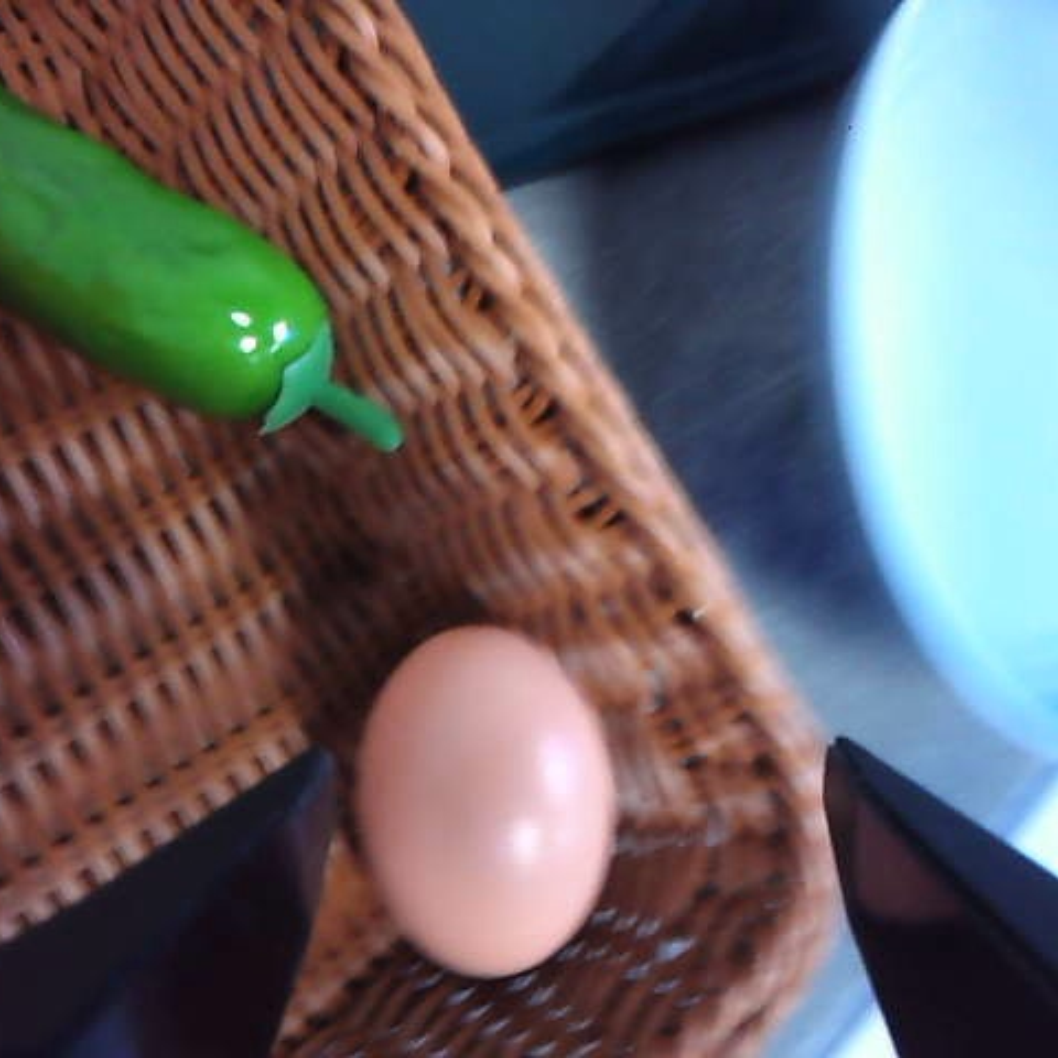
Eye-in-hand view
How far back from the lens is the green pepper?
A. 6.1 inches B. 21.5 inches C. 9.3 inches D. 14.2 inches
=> A
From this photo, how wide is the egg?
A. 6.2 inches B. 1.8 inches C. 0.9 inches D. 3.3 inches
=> B
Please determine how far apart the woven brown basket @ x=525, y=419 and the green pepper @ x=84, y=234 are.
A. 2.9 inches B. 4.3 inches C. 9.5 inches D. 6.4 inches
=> A
